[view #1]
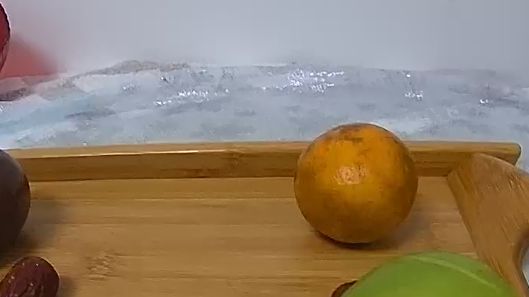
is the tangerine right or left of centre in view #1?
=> right
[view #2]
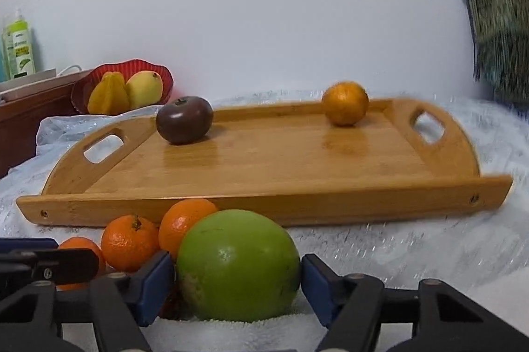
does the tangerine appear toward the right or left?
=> left
